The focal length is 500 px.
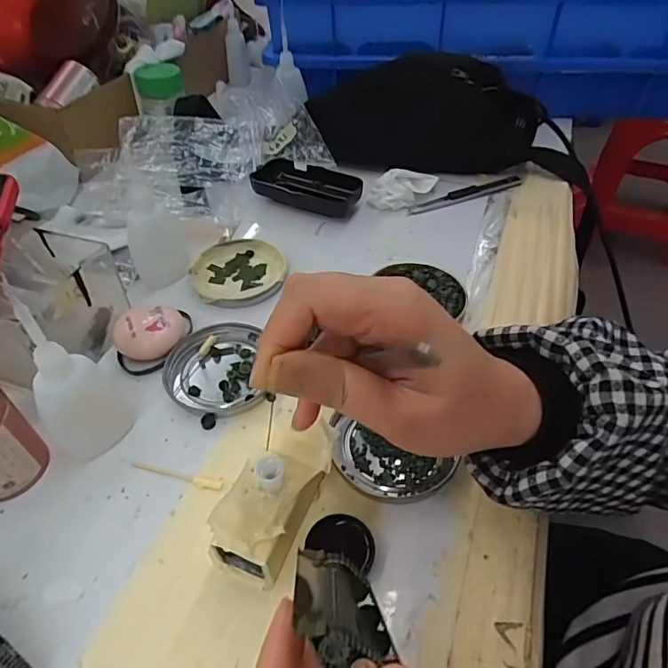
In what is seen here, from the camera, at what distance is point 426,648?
235 mm

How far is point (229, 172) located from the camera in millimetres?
515

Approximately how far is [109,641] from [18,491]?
107 mm

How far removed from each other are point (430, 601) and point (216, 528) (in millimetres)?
113

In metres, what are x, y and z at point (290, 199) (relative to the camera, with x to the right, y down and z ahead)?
(-0.042, -0.130, 0.486)

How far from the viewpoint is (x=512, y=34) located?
58.9cm

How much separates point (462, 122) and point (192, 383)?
39.3cm

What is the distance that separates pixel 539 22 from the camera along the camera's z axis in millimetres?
546

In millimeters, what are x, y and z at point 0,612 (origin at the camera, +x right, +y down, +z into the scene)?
(-166, 139, 250)

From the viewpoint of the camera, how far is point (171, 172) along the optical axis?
0.504 meters

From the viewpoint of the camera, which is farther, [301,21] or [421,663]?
[301,21]

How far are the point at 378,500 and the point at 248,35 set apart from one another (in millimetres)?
768

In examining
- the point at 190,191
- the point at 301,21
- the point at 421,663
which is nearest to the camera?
the point at 421,663

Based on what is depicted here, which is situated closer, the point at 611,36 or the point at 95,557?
the point at 95,557

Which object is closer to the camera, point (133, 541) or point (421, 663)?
point (421, 663)

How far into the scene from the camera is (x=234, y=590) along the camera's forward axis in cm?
25.5

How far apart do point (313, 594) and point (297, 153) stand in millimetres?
488

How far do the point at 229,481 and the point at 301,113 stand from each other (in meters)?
0.411

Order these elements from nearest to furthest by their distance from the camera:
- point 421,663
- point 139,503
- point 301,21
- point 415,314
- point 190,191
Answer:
point 415,314
point 421,663
point 139,503
point 190,191
point 301,21

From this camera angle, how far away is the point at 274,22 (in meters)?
0.588

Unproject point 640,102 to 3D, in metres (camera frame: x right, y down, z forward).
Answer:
(0.363, -0.274, 0.593)

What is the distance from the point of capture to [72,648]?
0.239 meters

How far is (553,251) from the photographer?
448 millimetres
